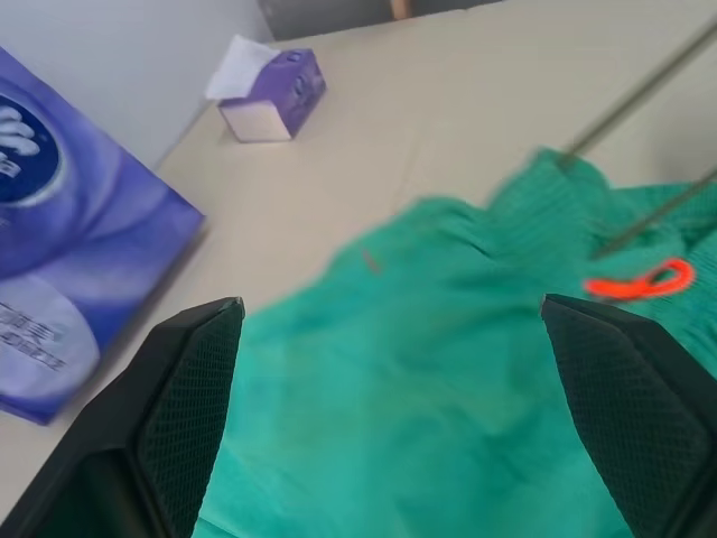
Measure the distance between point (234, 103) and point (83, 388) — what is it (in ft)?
1.214

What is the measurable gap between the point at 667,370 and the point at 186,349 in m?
0.074

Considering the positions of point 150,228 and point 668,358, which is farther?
point 150,228

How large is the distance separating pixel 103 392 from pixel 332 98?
604mm

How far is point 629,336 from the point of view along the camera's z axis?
0.072m

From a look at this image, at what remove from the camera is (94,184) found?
0.400 metres

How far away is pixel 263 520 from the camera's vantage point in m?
0.237

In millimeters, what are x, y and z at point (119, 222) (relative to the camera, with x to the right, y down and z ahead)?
(-223, -44, 407)

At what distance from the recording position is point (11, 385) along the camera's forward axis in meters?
0.336

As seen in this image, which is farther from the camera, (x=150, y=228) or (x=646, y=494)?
(x=150, y=228)

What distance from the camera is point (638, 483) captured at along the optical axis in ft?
0.231

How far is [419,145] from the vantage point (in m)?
0.470

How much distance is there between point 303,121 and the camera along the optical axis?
587mm

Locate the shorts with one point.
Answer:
[448, 427]

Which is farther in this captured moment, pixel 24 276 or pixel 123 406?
pixel 24 276

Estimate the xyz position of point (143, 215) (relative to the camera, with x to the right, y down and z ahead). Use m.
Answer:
(-0.208, -0.052, 0.424)

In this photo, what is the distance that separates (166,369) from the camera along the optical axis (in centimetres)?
6.7

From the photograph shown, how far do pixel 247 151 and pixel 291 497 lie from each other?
0.465 meters
